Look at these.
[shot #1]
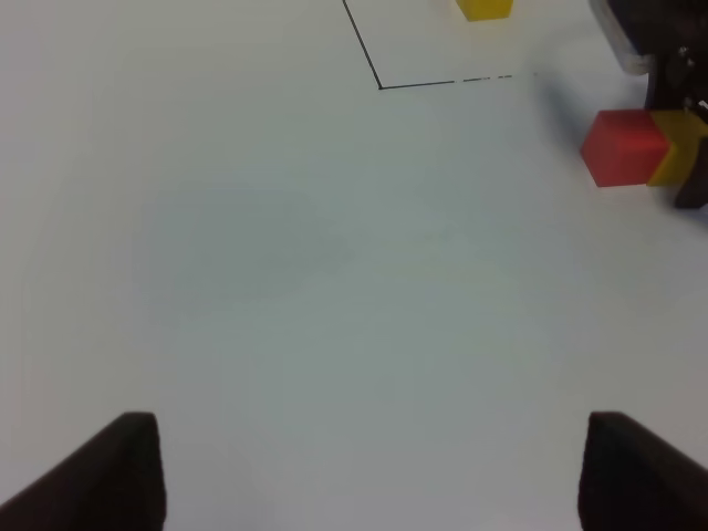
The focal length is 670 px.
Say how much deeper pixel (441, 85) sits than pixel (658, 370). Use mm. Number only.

147

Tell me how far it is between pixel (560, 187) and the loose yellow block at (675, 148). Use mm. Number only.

76

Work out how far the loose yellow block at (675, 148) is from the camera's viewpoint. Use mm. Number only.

449

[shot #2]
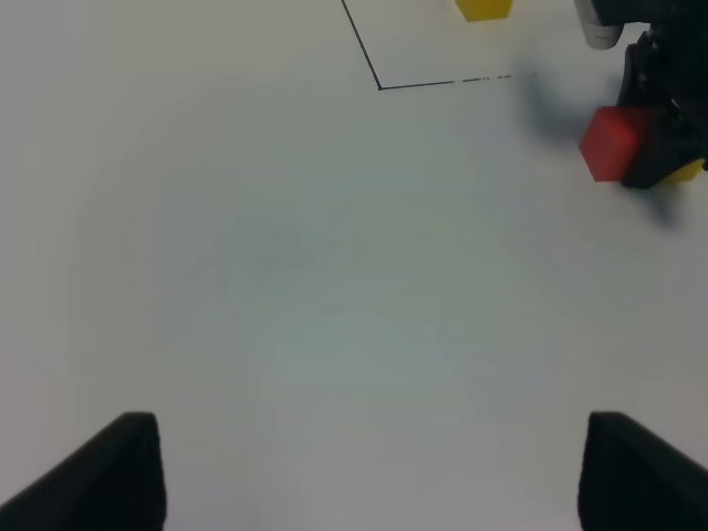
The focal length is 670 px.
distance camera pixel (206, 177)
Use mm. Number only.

455

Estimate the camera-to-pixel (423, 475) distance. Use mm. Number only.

339

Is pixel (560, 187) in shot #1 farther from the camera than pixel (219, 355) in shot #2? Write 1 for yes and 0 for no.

1

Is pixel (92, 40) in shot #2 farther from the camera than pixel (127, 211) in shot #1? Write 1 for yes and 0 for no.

1

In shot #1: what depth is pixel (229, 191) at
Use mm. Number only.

448

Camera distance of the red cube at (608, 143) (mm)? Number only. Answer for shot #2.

462

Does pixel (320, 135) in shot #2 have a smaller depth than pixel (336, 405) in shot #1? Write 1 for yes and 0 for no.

0

